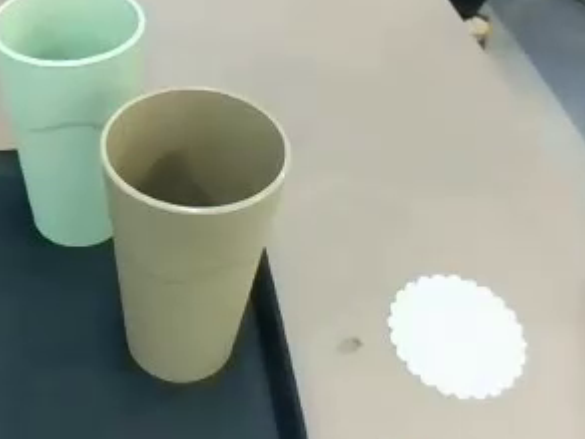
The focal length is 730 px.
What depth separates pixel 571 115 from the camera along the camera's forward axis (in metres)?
2.220

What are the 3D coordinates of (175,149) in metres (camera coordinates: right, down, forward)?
(-0.059, -0.036, 0.363)

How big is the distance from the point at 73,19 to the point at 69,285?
168 millimetres

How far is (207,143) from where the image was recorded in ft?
1.190

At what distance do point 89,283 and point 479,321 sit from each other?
0.861 feet

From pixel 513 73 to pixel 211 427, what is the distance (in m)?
2.165

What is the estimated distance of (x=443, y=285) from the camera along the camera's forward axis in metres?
0.502

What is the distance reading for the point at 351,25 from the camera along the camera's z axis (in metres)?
0.719

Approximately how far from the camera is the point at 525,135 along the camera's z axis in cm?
64.1

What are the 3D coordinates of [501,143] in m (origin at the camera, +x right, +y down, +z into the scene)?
(0.186, -0.068, 0.624)

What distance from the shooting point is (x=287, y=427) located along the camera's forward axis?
0.394 m

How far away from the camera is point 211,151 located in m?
0.365

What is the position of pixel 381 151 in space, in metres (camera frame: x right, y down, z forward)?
(0.073, -0.055, 0.589)

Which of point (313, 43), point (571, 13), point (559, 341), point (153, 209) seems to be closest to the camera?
point (153, 209)

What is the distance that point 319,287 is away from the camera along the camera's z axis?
1.579ft

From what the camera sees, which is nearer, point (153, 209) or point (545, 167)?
point (153, 209)

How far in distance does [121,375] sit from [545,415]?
270 mm

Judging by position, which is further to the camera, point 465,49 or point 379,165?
point 465,49

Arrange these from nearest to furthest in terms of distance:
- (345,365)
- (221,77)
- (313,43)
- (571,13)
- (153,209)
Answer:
(153,209) < (345,365) < (221,77) < (313,43) < (571,13)

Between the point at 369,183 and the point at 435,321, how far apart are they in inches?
5.16

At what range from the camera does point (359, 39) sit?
2.307ft

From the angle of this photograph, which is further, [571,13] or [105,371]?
[571,13]

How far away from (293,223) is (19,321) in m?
0.203
